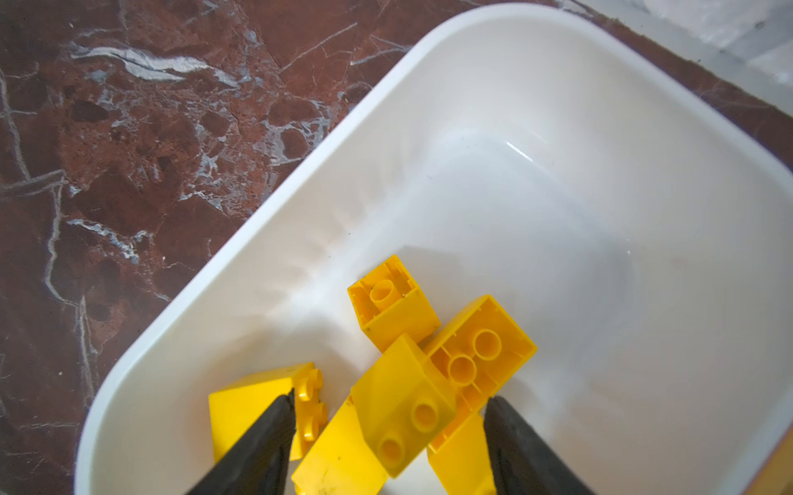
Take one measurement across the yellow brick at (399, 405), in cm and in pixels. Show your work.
Actual size ≈ 3.4 cm
Opposite edges: (366, 372), (432, 438)
Size in the image = √((432 − 366)² + (438 − 372)²) = 93 px
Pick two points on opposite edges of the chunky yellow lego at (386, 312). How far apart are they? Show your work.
Actual size ≈ 3.1 cm
Opposite edges: (363, 330), (420, 288)
Size in the image = √((420 − 363)² + (330 − 288)²) = 71 px
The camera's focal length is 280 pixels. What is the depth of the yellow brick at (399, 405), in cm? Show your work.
Depth = focal length × actual size ÷ size in the image = 280 × 3.4 ÷ 93 = 10.2 cm
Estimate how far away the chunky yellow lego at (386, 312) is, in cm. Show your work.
Depth = focal length × actual size ÷ size in the image = 280 × 3.1 ÷ 71 = 12.2 cm
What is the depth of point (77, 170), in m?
0.182
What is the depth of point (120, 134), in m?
0.184
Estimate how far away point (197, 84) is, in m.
0.185
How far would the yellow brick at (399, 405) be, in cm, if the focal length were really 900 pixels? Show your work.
Depth = focal length × actual size ÷ size in the image = 900 × 3.4 ÷ 93 = 32.9 cm
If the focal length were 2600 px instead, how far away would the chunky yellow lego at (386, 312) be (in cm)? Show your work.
Depth = focal length × actual size ÷ size in the image = 2600 × 3.1 ÷ 71 = 113.5 cm
